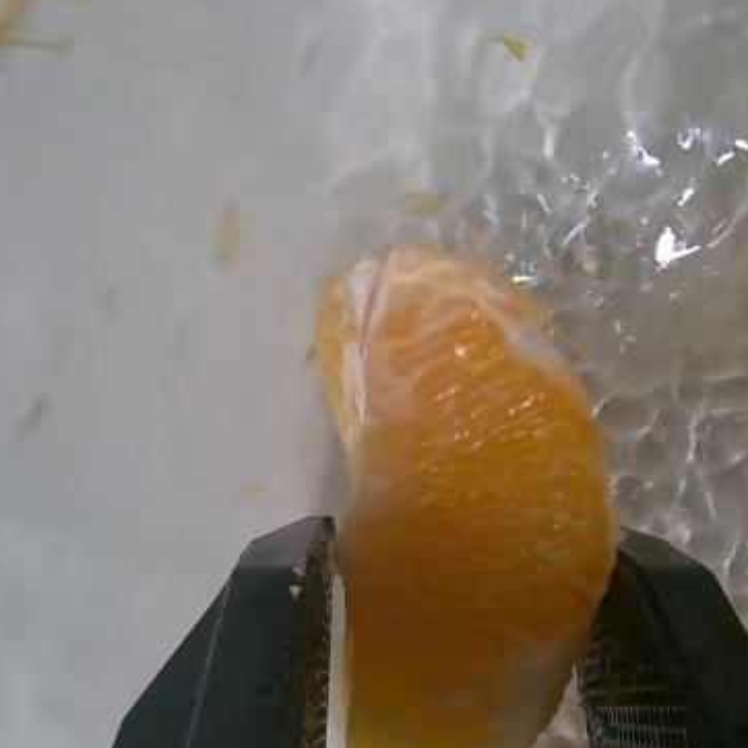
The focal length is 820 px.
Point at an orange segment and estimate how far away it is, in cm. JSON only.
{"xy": [480, 532], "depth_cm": 8.3}
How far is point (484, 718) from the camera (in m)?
0.087
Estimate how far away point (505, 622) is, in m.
0.083
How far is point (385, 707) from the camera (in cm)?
8.9
